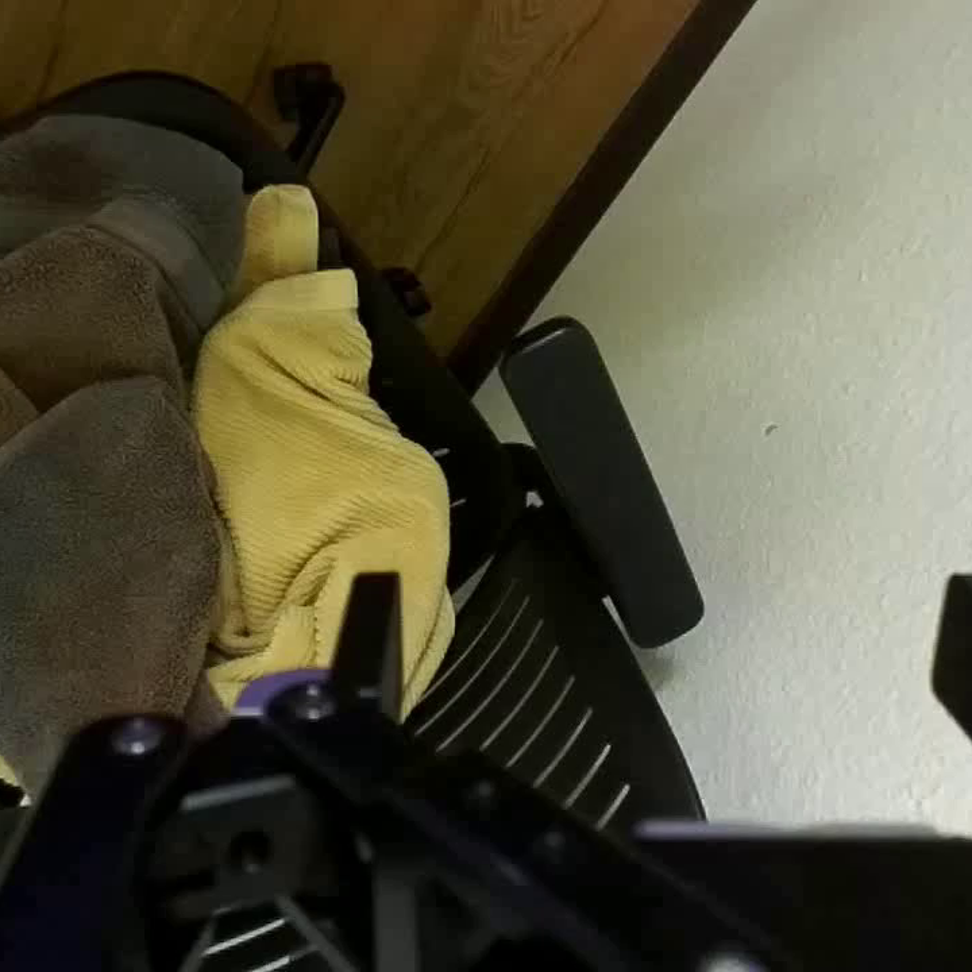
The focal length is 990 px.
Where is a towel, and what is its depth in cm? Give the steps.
Position in the image: (331, 488)
Opposite edges: (207, 454), (414, 443)
Size in the image = √((414 − 207)² + (454 − 443)²) = 207 px
Physical size ≈ 13.6 cm
Distance from the camera = focal length × physical size / size in the image = 990 × 13.6 / 207 = 65.0 cm
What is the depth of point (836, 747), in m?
0.597
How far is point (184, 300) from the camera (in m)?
0.622
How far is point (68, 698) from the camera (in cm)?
62.6
